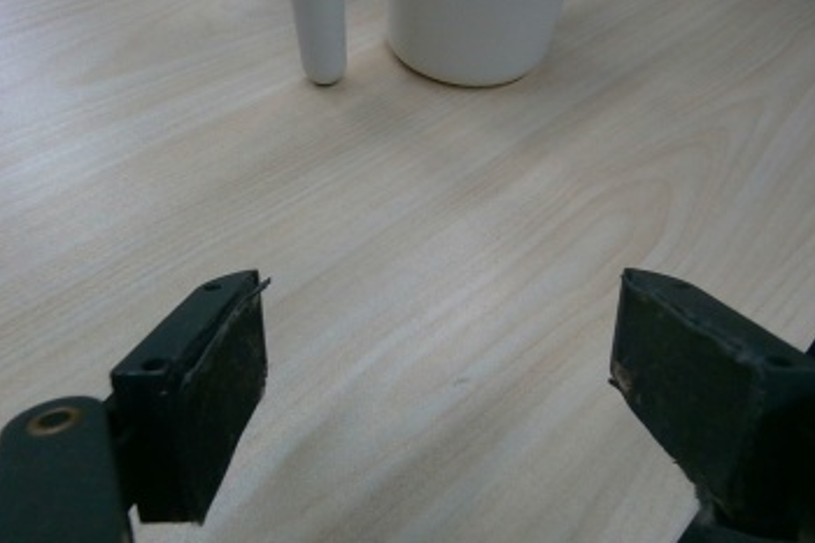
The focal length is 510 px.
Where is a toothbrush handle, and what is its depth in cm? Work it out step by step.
Position in the image: (320, 33)
Edges: (298, 34), (342, 32)
Size in pixels = sqrt((342 - 298)**2 + (34 - 32)**2) = 44 px
Actual size ~ 1.6 cm
Distance from the camera = focal length * actual size / size in pixels = 510 * 1.6 / 44 = 18.5 cm
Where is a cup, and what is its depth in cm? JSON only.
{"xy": [471, 31], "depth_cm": 18.5}
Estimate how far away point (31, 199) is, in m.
0.161
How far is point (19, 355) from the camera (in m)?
0.131
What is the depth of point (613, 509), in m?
0.118
